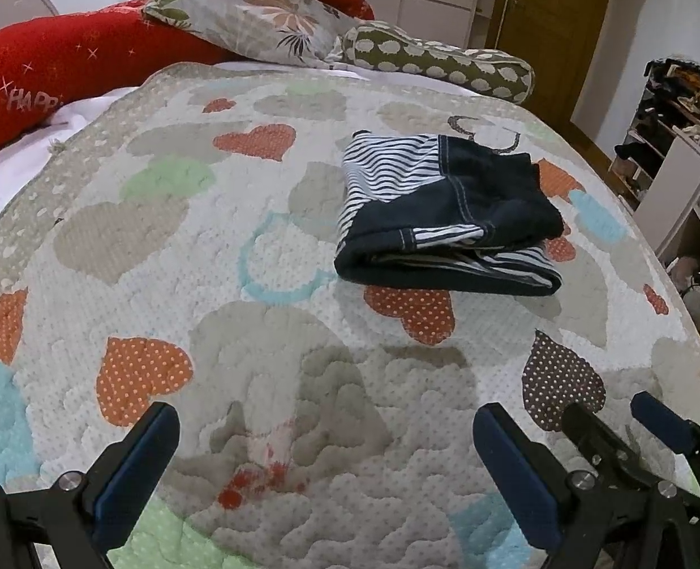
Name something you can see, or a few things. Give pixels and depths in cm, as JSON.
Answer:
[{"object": "quilt", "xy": [273, 488], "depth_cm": 13.7}, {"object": "pants", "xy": [449, 222], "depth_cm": 19.9}]

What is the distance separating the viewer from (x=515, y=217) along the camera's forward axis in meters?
0.200

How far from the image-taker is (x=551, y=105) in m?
2.369

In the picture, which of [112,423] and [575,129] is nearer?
[112,423]

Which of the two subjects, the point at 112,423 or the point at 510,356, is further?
the point at 510,356

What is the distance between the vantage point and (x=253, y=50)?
569mm

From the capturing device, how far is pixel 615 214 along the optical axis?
361mm

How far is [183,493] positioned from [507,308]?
0.231 metres

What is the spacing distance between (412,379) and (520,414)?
0.070 m

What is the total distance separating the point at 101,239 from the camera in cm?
22.7

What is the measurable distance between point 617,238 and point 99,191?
57.5 centimetres

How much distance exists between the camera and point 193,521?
11.9 cm

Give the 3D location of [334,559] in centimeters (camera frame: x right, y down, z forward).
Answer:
(-0.5, 12.4, 12.1)

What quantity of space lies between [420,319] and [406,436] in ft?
0.252

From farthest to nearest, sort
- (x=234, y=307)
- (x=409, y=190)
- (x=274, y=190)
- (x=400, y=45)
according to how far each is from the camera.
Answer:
(x=400, y=45) → (x=274, y=190) → (x=409, y=190) → (x=234, y=307)

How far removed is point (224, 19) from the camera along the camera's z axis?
50.9cm

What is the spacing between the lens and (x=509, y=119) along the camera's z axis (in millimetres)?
530

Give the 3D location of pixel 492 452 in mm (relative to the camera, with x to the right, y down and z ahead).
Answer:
(46, 52, 95)
